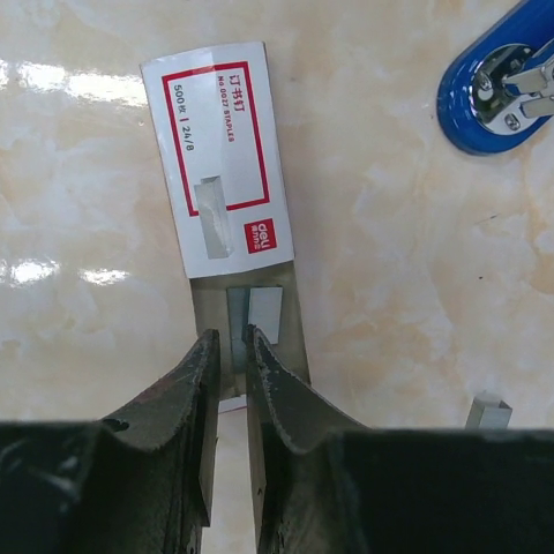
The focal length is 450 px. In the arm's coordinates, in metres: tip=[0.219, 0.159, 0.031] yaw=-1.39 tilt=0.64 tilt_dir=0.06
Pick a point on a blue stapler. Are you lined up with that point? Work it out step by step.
Blue stapler: at (528, 72)
Where the gripper would land if it went straight down: (229, 325)
Offset right in the image: about 0.086 m
Offset up in the image: about 0.085 m
Image right, in the arm's axes = (cos(yaw), sin(yaw)) = (cos(-1.39), sin(-1.39)) = (0.180, -0.984)
Image up, in the arm's axes = (-sin(yaw), cos(yaw)) = (0.984, 0.180)
Move = offset right * image right + offset up * image up = 0.086 * (0.180, -0.984) + 0.085 * (0.984, 0.180) = (0.099, -0.069) m
Goal = tip + move = (0.219, 0.159) + (0.099, -0.069) = (0.318, 0.090) m
Length of the move = sqrt(0.099^2 + (-0.069)^2) = 0.121 m
Lined up (within 0.02 m)? 0.121 >= 0.02, so no
